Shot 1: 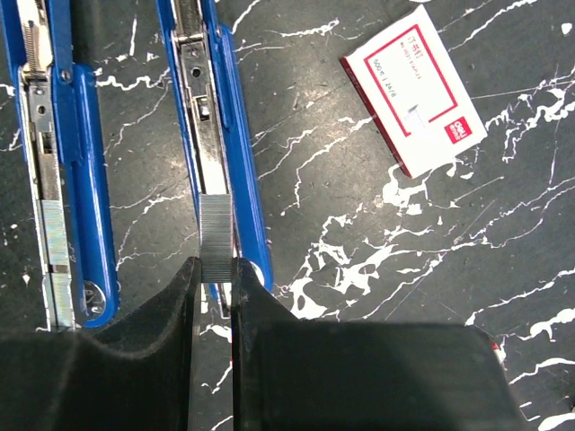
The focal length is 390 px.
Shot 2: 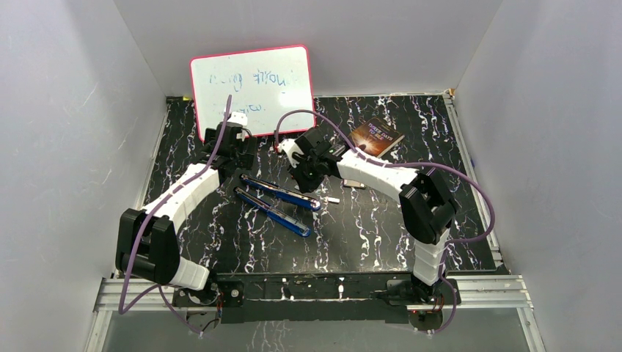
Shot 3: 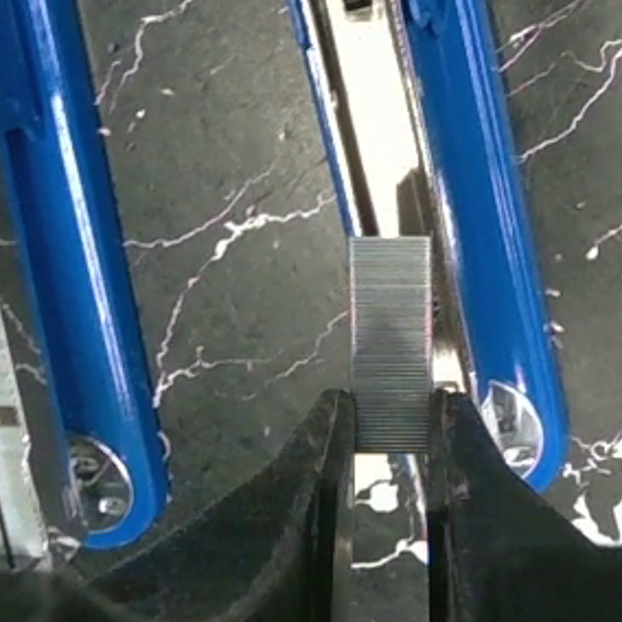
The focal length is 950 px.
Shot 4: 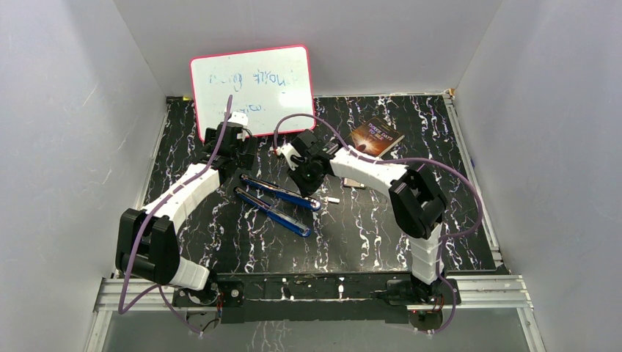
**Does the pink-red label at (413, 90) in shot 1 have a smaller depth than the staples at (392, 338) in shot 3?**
no

